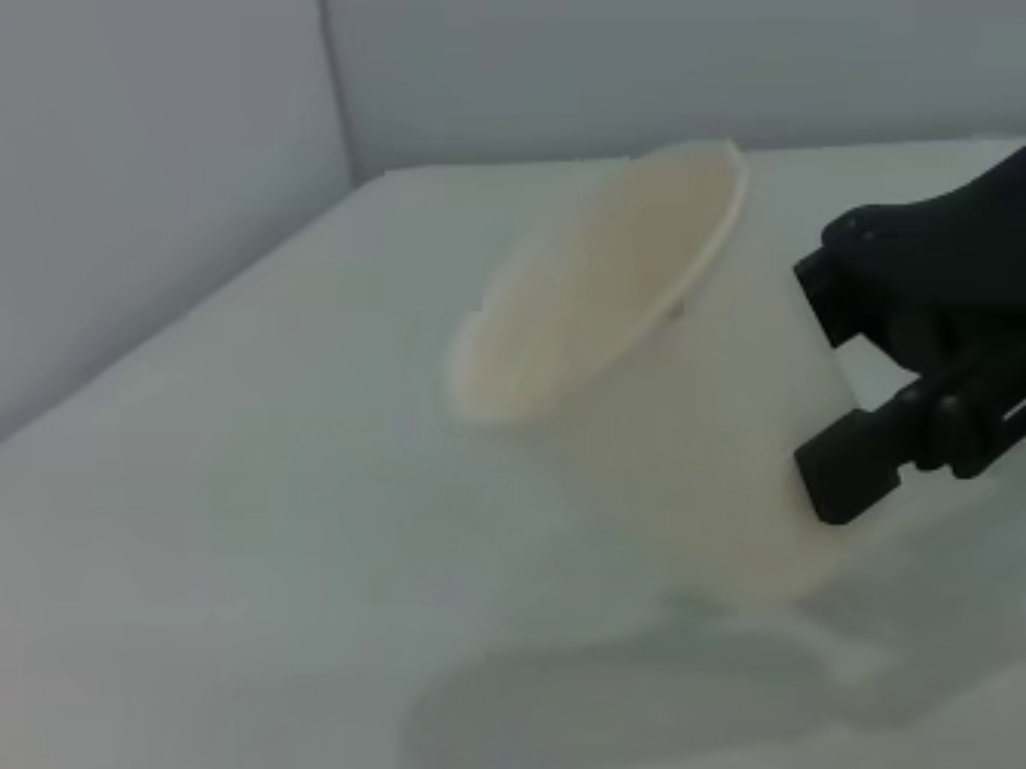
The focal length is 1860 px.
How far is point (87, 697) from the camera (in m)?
0.484
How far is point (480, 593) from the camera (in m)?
0.512
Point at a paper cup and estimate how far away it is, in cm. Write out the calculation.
Location: (658, 386)
Endpoints: (542, 458), (819, 330)
Size in pixels = √((819 − 542)² + (458 − 330)²) = 305 px
Real size ≈ 6.8 cm
Depth = focal length × real size ÷ size in pixels = 1860 × 6.8 ÷ 305 = 41.5 cm
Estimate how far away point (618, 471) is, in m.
0.393
